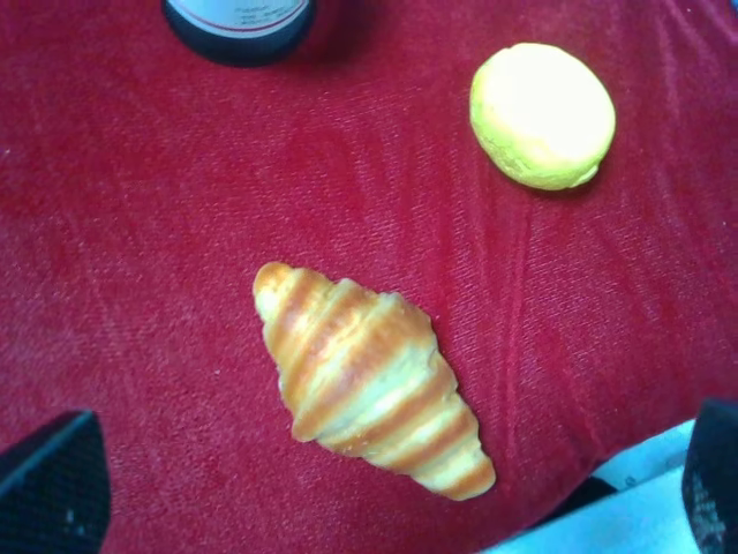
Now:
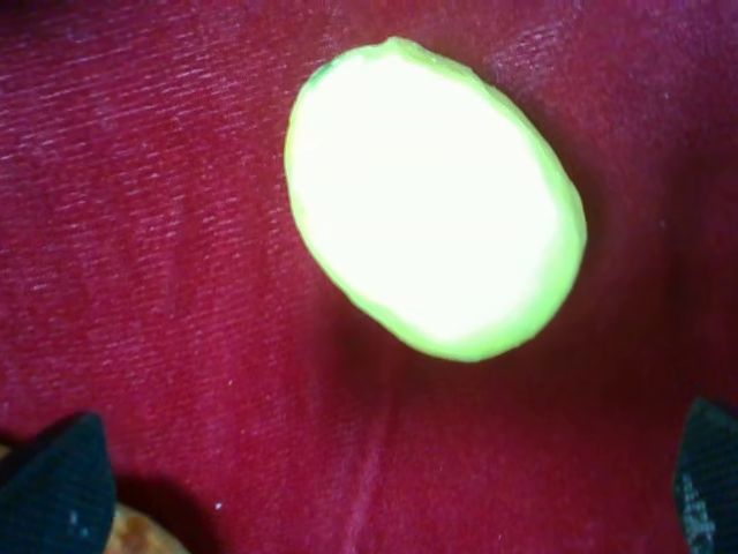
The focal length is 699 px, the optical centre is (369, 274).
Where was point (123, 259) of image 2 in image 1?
[380, 169]
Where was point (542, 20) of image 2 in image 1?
[575, 49]
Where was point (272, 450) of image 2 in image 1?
[463, 282]
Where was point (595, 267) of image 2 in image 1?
[625, 169]
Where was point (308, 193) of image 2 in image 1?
[492, 98]
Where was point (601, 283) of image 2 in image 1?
[630, 178]
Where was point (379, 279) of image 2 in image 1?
[534, 130]
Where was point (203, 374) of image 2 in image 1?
[422, 235]
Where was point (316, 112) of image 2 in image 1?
[493, 63]
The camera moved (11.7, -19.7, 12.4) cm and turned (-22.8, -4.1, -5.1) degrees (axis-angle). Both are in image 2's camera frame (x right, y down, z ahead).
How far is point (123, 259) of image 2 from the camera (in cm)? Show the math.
In image 1: (380, 169)
Lens distortion: small
With the camera's turn undone = (380, 169) rotated by (22.8, 4.1, 5.1) degrees = (461, -149)
Parallax in y = -149 - 259 = -408 px
Pixels from centre = -149 - 274 = -423 px
Depth = (focal length × move down - pixels from centre × move ahead) / parallax = (699 × (-19.7) - (-423) × 12.4) / (-408) = (-13770.3 - (-5245.2)) / (-408) = -8525.1 / (-408) = 20.9 cm
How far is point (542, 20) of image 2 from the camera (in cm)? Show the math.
In image 1: (575, 49)
Lens distortion: small
With the camera's turn undone = (575, 49) rotated by (22.8, 4.1, 5.1) degrees = (731, -309)
Parallax in y = -309 - 20 = -329 px
Pixels from centre = -309 - 274 = -583 px
Depth = (focal length × move down - pixels from centre × move ahead) / parallax = (699 × (-19.7) - (-583) × 12.4) / (-329) = (-13770.3 - (-7229.2)) / (-329) = -6541.1 / (-329) = 19.9 cm
